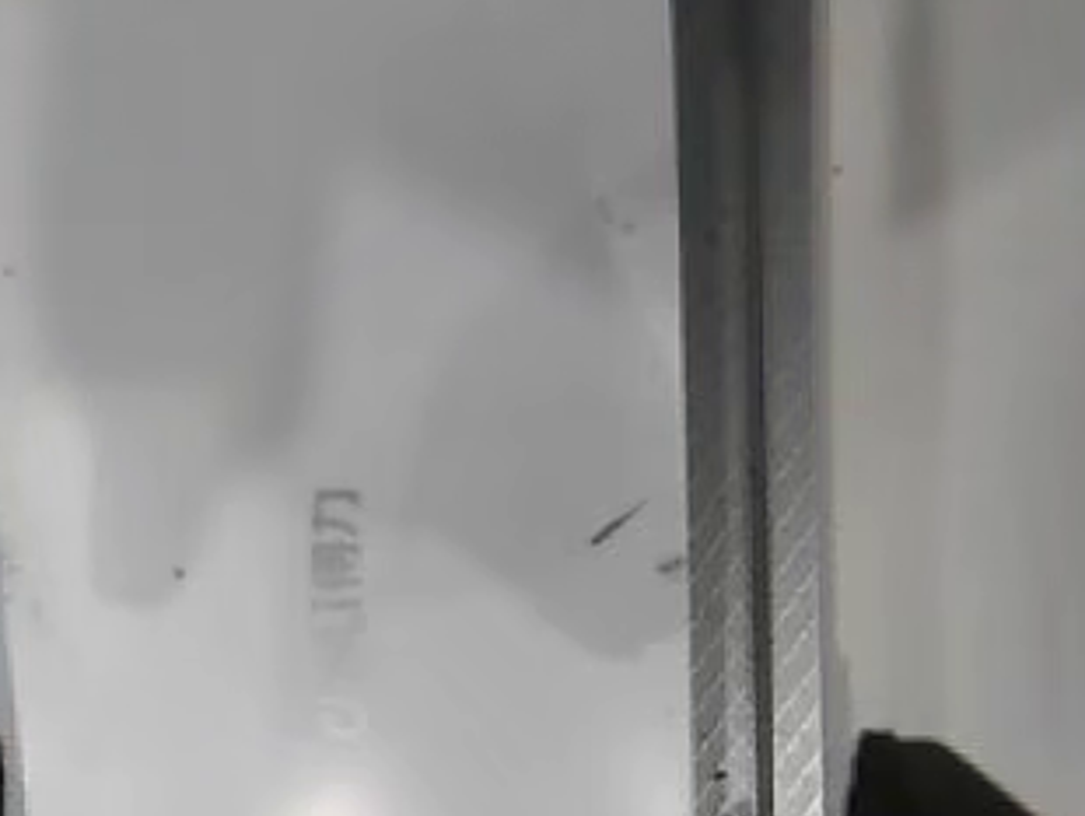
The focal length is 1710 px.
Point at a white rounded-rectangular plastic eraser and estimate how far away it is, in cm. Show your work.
Location: (320, 103)
Edges: (6, 544), (685, 522)
Span in the image = √((685 − 6)² + (544 − 522)²) = 679 px
Real span ≈ 6.3 cm
Depth = focal length × real span / span in the image = 1710 × 6.3 / 679 = 15.9 cm
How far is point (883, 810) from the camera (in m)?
0.107
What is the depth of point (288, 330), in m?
0.157
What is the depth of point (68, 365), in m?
0.159
